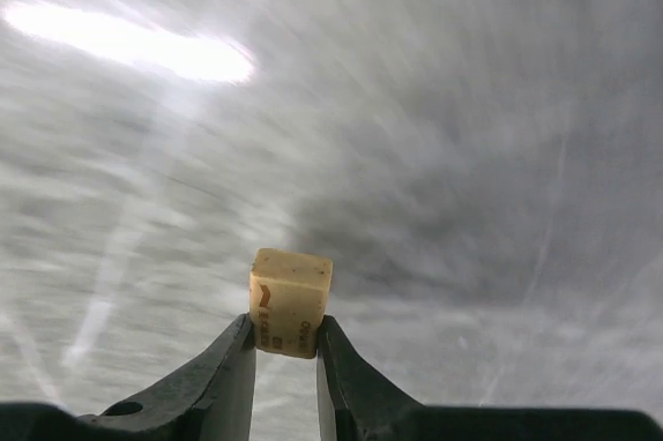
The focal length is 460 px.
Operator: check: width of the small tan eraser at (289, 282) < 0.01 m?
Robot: no
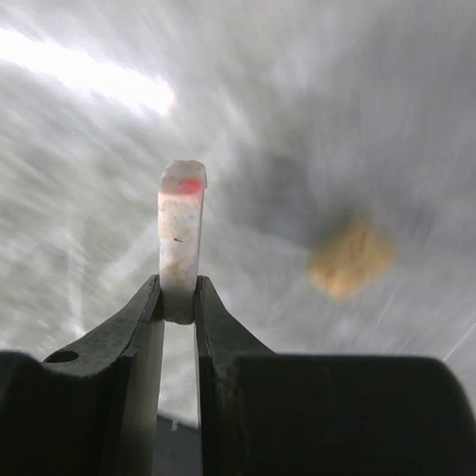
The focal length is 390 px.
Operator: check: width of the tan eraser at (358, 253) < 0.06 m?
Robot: yes
